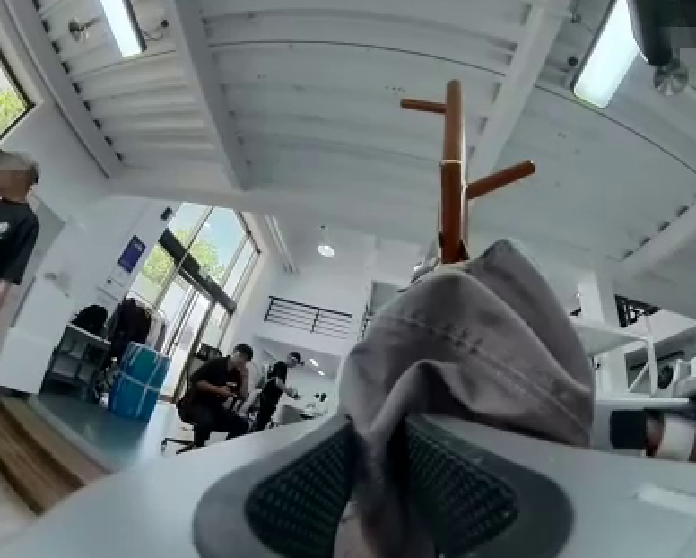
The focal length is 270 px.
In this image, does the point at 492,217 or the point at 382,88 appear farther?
the point at 492,217

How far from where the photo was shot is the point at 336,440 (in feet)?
0.303

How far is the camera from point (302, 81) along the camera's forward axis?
1.546 m

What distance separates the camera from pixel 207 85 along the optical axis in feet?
5.013

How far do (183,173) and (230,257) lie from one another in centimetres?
328.4

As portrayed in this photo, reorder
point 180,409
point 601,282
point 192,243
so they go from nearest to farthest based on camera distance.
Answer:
point 601,282 → point 180,409 → point 192,243

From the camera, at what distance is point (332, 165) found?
2.143 m

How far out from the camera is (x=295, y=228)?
5.216 metres

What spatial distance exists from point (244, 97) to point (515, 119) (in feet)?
5.914

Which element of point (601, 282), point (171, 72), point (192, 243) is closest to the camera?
point (171, 72)

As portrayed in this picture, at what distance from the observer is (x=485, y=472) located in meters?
0.057

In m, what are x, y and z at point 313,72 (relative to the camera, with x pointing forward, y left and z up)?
(1.477, 0.245, 1.297)

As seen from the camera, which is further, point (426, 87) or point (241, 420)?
point (241, 420)

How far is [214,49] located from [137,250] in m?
2.898

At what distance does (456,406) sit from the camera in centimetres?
10.2

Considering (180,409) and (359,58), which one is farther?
(180,409)

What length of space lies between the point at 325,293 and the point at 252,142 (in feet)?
12.105

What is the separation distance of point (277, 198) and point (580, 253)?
9.450 feet

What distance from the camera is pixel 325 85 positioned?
1537mm

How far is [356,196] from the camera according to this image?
230.3 centimetres

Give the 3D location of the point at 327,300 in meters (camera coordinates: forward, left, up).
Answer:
(5.413, 0.416, -0.431)

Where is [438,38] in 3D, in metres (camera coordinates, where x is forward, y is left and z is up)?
(1.115, -0.450, 1.291)

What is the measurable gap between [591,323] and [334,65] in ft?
7.498
